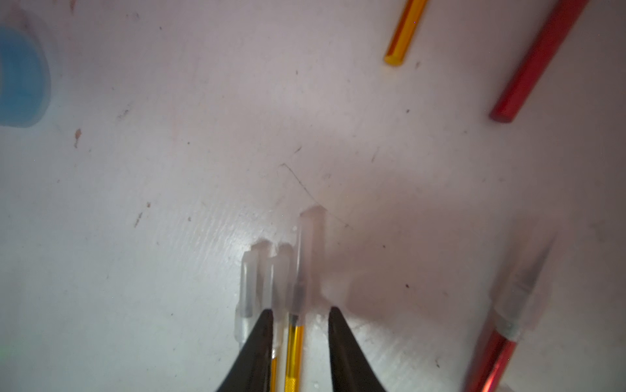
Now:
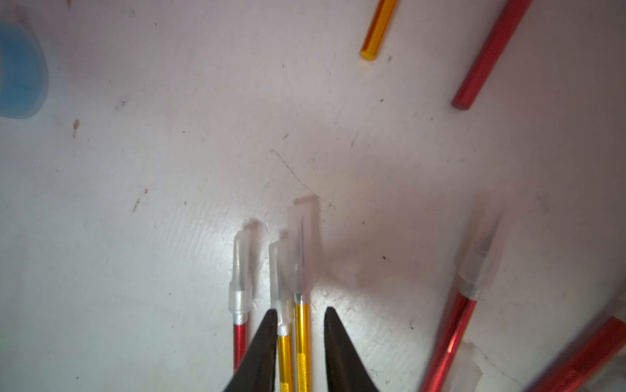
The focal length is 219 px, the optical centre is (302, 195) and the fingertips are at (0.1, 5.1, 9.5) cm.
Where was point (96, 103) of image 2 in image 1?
[98, 112]
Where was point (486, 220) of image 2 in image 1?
[530, 249]
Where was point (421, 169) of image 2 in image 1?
[451, 188]
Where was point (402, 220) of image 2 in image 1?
[429, 246]
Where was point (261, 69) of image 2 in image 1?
[273, 76]
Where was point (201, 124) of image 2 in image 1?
[207, 135]
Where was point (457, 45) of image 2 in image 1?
[497, 50]
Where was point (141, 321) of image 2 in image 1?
[141, 341]
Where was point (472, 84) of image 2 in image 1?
[514, 94]
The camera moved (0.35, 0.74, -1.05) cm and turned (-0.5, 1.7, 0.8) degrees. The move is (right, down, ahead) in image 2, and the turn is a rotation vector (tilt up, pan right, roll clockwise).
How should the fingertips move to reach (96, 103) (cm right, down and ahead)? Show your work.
Same point in image 1: (98, 112)
Lens distortion: small
Without the rotation = (98, 112) rotated by (0.5, -1.7, -0.8) degrees = (84, 110)
Parallax in x = 84 − 96 = -12 px
Pixels from centre = 84 − 302 = -218 px
Depth = (focal length × move right − pixels from centre × move ahead) ÷ parallax = (219 × 0.35 − (-218) × (-1.05)) ÷ (-12) = (76.65 − 228.9) ÷ (-12) = -152.25 ÷ (-12) = 12.7 cm
Right of the camera ≈ -11.9 cm
Down from the camera ≈ -5.0 cm
Offset = (right, down, depth) − fingertips = (-11.9, -5.0, 12.7) − (0.1, 5.1, 9.5) = (-12.0, -10.1, 3.2) cm
Between the fingers? no
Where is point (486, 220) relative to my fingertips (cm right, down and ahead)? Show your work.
Same point in image 1: (530, 249)
Lens distortion: small
Without the rotation = (530, 249) rotated by (0.5, -1.7, -0.8) degrees = (517, 242)
Parallax in x = 517 − 486 = 31 px
Pixels from centre = 517 − 302 = 215 px
Depth = (focal length × move right − pixels from centre × move ahead) ÷ parallax = (219 × 0.35 − 215 × (-1.05)) ÷ 31 = (76.65 − (-225.75)) ÷ 31 = 302.4 ÷ 31 = 9.8 cm
Right of the camera = (x − centre x) × depth ÷ focal length = (486 − 302) × 9.8 ÷ 219 = 8.2 cm
Down from the camera = (y − centre y) × depth ÷ focal length = (220 − 195) × 9.8 ÷ 219 = 1.1 cm
Offset = (right, down, depth) − fingertips = (8.2, 1.1, 9.8) − (0.1, 5.1, 9.5) = (8.1, -4.0, 0.3) cm
Between the fingers? no
